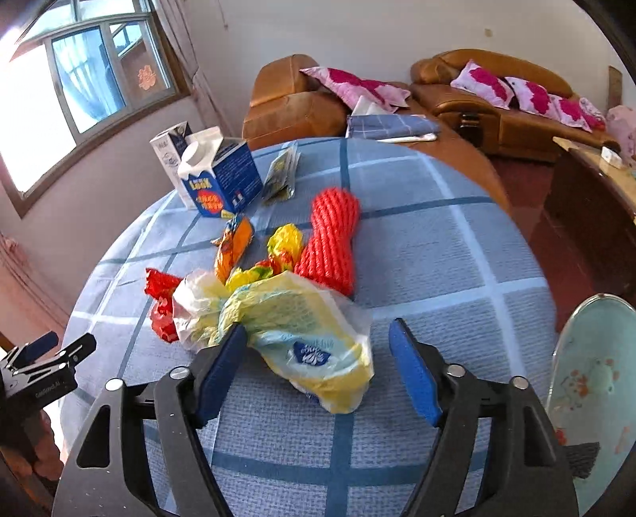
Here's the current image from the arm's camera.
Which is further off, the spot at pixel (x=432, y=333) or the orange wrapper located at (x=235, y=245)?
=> orange wrapper located at (x=235, y=245)
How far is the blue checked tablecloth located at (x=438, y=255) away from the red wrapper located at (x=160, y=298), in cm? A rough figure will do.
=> 22
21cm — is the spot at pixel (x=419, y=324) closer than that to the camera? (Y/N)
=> Y
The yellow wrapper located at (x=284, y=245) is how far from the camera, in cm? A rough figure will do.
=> 20
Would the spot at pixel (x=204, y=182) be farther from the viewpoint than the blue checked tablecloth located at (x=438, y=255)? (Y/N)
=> Y
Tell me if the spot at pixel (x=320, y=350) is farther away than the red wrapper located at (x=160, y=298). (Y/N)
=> N
